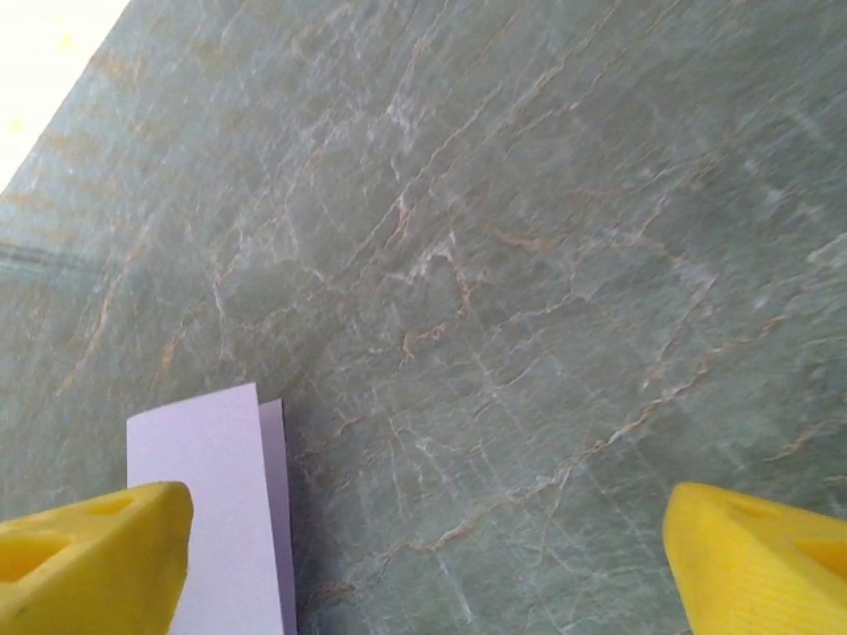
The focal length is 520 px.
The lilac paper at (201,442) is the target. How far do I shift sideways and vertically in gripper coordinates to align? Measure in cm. The gripper should go 9.4 centimeters left and 6.8 centimeters down.
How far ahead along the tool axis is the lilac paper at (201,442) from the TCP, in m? I'd say 0.099 meters.
